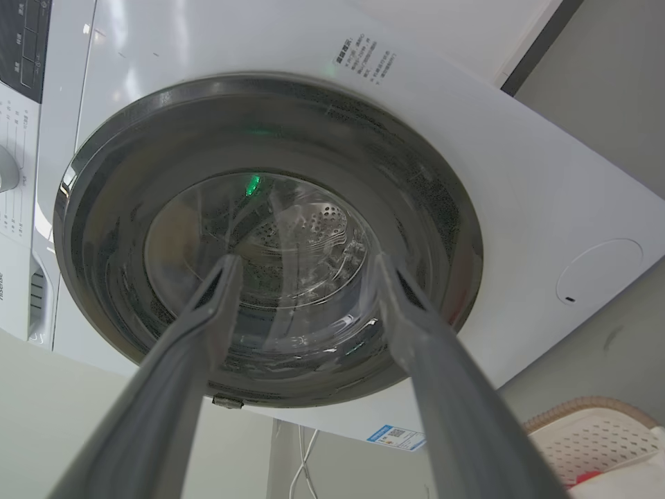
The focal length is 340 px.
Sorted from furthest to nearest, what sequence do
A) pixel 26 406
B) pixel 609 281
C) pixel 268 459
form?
pixel 268 459 → pixel 26 406 → pixel 609 281

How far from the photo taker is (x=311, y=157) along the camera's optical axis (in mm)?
315

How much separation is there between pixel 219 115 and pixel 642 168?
619 mm

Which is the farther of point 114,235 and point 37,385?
point 37,385

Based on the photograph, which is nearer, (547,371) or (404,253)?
(404,253)

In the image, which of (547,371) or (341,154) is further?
(547,371)

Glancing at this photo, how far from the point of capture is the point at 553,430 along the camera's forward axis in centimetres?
39.2

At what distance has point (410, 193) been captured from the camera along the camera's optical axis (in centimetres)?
33.1

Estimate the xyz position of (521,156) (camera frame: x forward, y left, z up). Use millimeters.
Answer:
(360, -190, 94)

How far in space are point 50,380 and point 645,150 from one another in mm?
1554

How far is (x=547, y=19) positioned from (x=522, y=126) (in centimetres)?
70.0

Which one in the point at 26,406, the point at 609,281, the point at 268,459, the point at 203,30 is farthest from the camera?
the point at 268,459

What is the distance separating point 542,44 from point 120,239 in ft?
3.293

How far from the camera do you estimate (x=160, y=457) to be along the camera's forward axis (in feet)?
0.203

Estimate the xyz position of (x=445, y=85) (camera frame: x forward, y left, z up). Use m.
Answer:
(0.312, -0.099, 0.146)

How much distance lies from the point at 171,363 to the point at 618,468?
55.2 centimetres

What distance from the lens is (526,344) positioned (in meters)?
0.541

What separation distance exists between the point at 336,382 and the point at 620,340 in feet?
1.306

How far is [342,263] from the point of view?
18.56 inches

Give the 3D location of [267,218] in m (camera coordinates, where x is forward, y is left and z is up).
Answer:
(0.422, 0.082, 0.038)

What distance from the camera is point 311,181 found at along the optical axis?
1.128 ft

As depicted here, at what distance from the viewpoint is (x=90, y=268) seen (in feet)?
1.237

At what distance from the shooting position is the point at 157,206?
34.9cm
